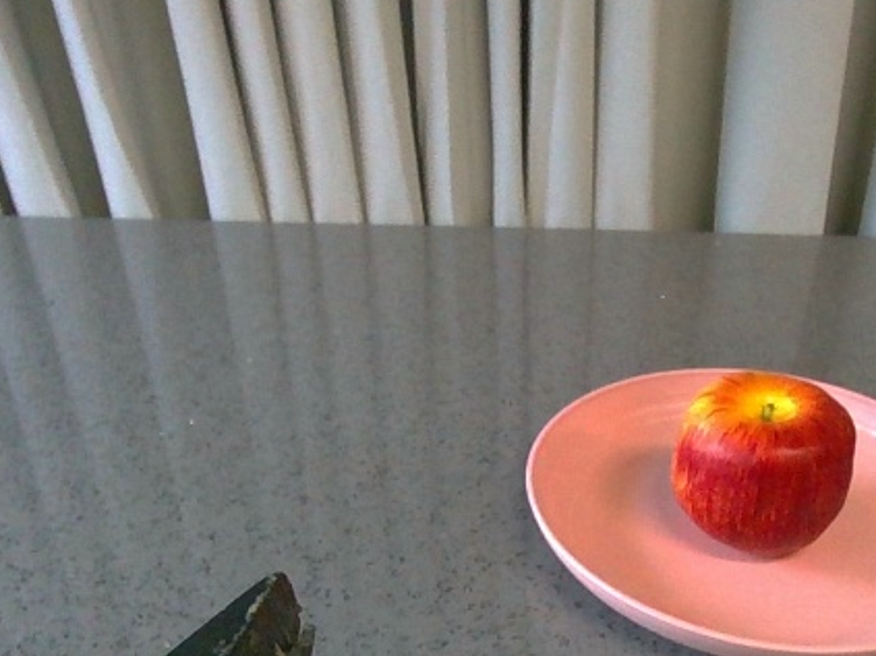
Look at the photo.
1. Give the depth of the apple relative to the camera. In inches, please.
11.8 inches
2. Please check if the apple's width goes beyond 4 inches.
No
